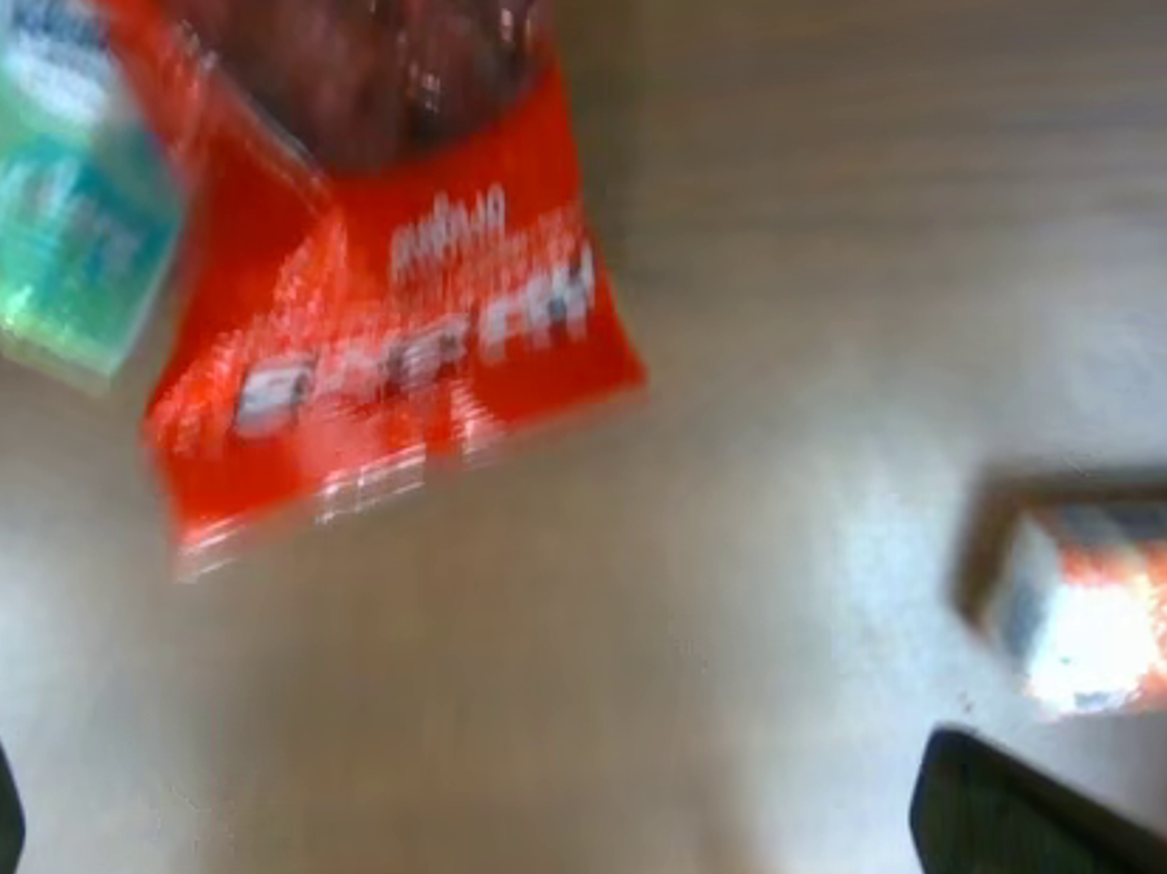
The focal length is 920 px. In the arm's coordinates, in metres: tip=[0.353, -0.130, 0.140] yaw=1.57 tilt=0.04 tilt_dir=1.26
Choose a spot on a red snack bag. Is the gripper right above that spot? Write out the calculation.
Red snack bag: pixel (404, 322)
Where the gripper would land: (448, 389)
Gap right in the picture ≈ -0.008 m
Gap up in the picture ≈ 0.015 m
Picture right, in the arm's axes = (cos(yaw), sin(yaw)) = (cos(1.57), sin(1.57)) = (0.001, 1.000)
Picture up, in the arm's axes = (-sin(yaw), cos(yaw)) = (-1.000, 0.001)
Move = gap right × picture right + gap up × picture up = -0.008 × (0.001, 1.000) + 0.015 × (-1.000, 0.001) = (-0.015, -0.008) m
Target = tip + move = (0.353, -0.130) + (-0.015, -0.008) = (0.338, -0.138) m
Length of the move = √((-0.015)² + (-0.008)²) = 0.017 m
Lined up (within 0.02 m)? 0.017 < 0.02, so yes
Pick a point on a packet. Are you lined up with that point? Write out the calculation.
Packet: pixel (35, 204)
Where the gripper would land: (448, 389)
Gap right in the picture ≈ -0.081 m
Gap up in the picture ≈ 0.036 m
Picture right, in the arm's axes = (cos(yaw), sin(yaw)) = (cos(1.57), sin(1.57)) = (0.001, 1.000)
Picture up, in the arm's axes = (-sin(yaw), cos(yaw)) = (-1.000, 0.001)
Move = gap right × picture right + gap up × picture up = -0.081 × (0.001, 1.000) + 0.036 × (-1.000, 0.001) = (-0.036, -0.081) m
Target = tip + move = (0.353, -0.130) + (-0.036, -0.081) = (0.317, -0.211) m
Length of the move = √((-0.036)² + (-0.081)²) = 0.089 m
Lined up (within 0.02 m)? 0.089 ≥ 0.02, so no
